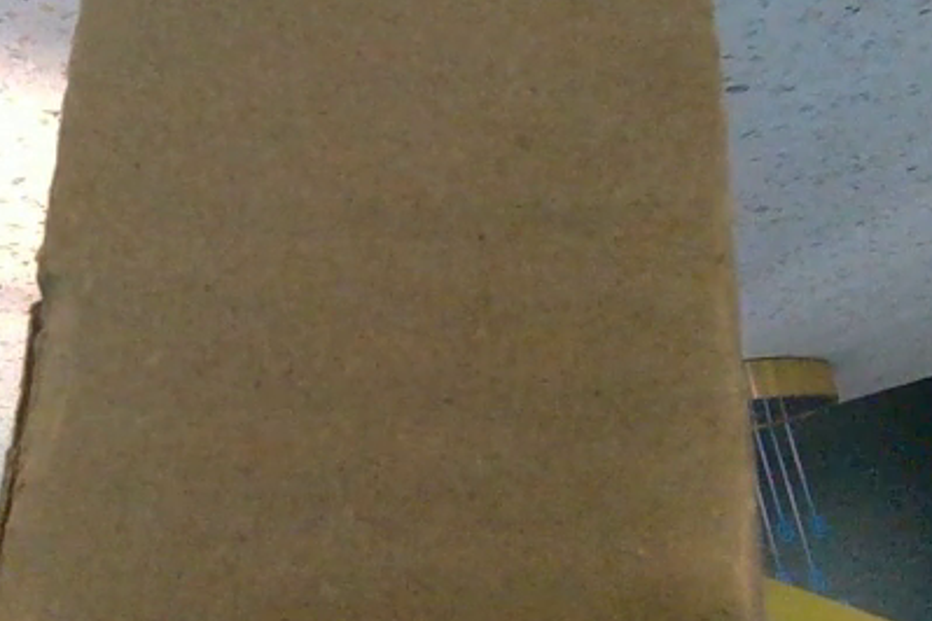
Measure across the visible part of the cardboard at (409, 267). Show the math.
Actual size ≈ 4.8 cm
Endpoints: (40, 267), (729, 267)
Size in the image = 729 - 40 = 689 px
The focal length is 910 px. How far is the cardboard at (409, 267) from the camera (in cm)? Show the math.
Distance from the camera = focal length × actual size / size in the image = 910 × 4.8 / 689 = 6.3 cm
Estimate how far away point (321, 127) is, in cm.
6.6
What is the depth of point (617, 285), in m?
0.062
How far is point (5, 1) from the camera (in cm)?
14.2
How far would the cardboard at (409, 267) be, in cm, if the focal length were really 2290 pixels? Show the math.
Distance from the camera = focal length × actual size / size in the image = 2290 × 4.8 / 689 = 16.0 cm
